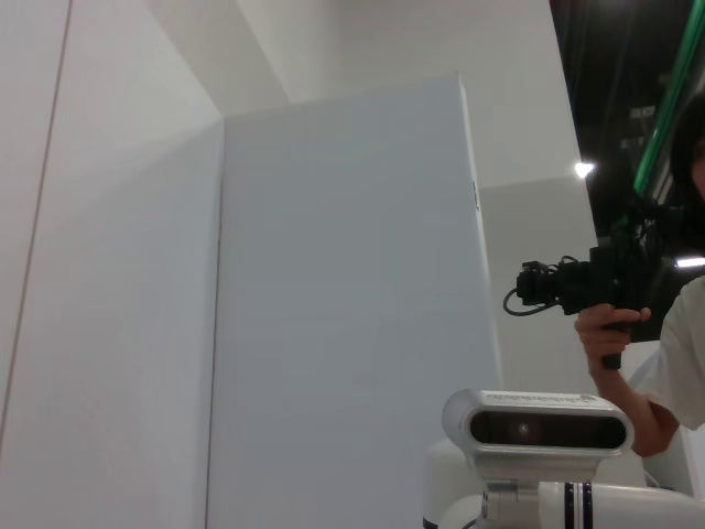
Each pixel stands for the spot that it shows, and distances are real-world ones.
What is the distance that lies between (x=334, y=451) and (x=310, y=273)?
0.25 m

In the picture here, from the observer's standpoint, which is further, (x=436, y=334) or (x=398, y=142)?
(x=398, y=142)

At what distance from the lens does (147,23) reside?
0.88 meters

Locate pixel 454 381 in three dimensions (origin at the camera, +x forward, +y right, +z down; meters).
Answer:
(0.833, 0.135, 0.142)

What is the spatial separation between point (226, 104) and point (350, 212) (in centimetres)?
33.6

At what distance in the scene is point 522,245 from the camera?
82.83 inches

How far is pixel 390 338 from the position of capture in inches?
34.50

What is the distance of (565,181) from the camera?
215.2 cm

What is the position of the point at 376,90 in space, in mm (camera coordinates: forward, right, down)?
(1041, 48, -274)

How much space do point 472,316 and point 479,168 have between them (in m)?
1.43

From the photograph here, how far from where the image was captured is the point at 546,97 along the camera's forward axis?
2256 millimetres

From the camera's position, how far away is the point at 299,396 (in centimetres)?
88.1

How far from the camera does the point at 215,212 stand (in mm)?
1017

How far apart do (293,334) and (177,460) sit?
0.717 feet

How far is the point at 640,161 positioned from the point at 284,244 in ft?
15.21

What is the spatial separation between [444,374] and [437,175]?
0.29 metres

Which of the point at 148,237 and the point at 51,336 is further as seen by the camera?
the point at 148,237

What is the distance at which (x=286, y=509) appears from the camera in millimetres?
828

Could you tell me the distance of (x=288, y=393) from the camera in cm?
88.6

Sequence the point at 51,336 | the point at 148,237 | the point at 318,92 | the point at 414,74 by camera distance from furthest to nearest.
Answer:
the point at 414,74 → the point at 318,92 → the point at 148,237 → the point at 51,336

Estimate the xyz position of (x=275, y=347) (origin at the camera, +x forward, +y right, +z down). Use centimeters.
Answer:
(91.6, -9.5, 10.9)

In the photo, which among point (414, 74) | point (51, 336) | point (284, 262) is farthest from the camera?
point (414, 74)
